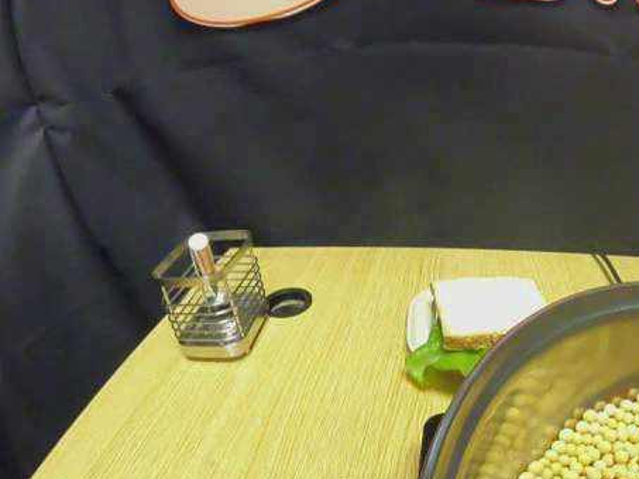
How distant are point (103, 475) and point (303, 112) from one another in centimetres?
49.0

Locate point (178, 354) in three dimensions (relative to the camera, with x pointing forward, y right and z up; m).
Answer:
(0.404, -0.139, -0.121)

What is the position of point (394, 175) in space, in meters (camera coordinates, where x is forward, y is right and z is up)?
(0.554, 0.092, 0.094)

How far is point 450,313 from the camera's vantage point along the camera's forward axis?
14.16 inches

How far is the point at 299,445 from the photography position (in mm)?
278

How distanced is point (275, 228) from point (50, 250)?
1.101 feet

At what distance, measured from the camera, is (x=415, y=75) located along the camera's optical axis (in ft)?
1.58

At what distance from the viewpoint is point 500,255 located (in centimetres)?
54.4

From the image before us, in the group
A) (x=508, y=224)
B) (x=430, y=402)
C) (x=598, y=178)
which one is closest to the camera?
(x=430, y=402)

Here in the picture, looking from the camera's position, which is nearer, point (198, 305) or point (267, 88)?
point (198, 305)

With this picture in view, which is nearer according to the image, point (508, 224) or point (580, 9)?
point (580, 9)

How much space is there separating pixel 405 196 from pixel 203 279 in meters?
0.31

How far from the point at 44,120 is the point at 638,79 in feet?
2.55

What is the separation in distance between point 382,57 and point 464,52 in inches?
3.67

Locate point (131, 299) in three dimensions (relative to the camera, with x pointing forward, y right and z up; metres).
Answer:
(0.681, -0.309, -0.100)

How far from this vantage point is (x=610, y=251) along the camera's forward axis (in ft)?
1.67

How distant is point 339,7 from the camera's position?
46.1 centimetres

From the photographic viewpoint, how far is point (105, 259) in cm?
64.7

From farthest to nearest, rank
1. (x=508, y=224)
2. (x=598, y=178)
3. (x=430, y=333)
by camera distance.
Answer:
(x=508, y=224) > (x=598, y=178) > (x=430, y=333)

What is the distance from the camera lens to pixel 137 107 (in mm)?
591

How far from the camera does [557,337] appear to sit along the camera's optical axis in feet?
0.50

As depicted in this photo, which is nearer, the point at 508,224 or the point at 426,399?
the point at 426,399

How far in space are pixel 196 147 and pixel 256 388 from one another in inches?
16.07
